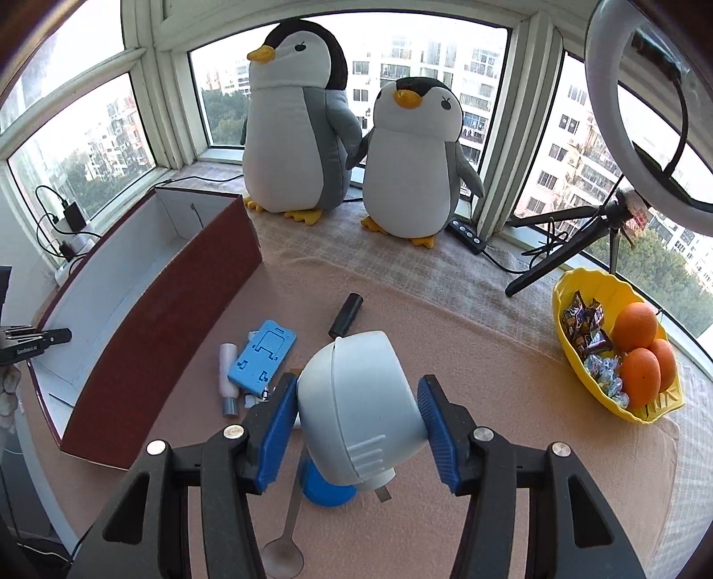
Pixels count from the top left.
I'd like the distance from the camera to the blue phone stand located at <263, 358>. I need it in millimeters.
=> 246
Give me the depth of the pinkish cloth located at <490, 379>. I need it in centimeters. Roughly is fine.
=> 25
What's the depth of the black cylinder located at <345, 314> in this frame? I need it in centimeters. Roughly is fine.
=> 28
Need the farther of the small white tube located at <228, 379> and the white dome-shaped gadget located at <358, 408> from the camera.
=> small white tube
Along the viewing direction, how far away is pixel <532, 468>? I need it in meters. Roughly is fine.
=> 0.06
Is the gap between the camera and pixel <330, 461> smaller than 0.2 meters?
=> yes
